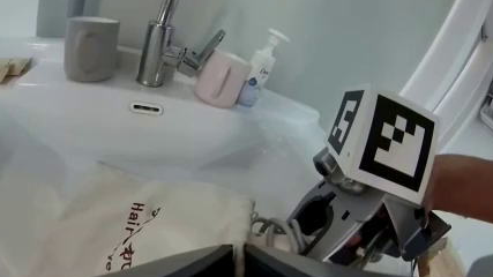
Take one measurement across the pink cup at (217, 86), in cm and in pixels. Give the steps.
Real span ≈ 9.4 cm
Endpoints: (210, 104), (232, 54)
Span in the image = √((232 − 210)² + (104 − 54)²) = 55 px
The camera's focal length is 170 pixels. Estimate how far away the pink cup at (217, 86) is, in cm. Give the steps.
Distance = focal length × real span ÷ span in the image = 170 × 9.4 ÷ 55 = 29.1 cm
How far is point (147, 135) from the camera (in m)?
0.29
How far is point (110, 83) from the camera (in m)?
0.23
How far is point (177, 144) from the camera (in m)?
0.32
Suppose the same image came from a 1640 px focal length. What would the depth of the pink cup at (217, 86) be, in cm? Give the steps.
Distance = focal length × real span ÷ span in the image = 1640 × 9.4 ÷ 55 = 280.3 cm
